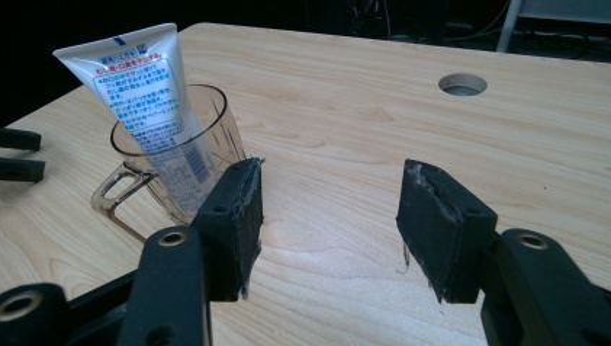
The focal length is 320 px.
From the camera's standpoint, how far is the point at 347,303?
0.664ft

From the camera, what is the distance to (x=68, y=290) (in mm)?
243

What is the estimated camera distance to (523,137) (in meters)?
0.280

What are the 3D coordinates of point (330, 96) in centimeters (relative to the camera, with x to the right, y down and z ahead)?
(2.9, -9.1, 37.5)

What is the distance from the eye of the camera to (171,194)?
20.1cm

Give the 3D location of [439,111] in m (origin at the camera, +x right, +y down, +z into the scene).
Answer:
(0.138, -0.064, 0.324)

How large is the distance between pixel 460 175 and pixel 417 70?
7.04 inches

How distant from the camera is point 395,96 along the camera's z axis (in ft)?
1.161

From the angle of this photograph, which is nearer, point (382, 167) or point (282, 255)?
point (282, 255)

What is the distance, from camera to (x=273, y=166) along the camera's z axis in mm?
304

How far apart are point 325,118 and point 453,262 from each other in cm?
28.5

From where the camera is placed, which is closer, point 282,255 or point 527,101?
point 282,255

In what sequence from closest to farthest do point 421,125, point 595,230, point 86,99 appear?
1. point 595,230
2. point 421,125
3. point 86,99

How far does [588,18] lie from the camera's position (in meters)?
1.221

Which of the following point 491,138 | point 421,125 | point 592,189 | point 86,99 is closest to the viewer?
point 592,189

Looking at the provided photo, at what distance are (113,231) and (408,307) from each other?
0.821ft

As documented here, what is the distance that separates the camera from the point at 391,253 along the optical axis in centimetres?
22.2

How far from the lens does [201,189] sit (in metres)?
0.207

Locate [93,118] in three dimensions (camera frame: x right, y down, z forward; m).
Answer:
(-0.292, -0.075, 0.432)

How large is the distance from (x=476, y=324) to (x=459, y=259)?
14.4 cm

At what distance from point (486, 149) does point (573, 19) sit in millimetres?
1441

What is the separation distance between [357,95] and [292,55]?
15.3 cm

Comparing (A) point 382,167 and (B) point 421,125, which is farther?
(B) point 421,125
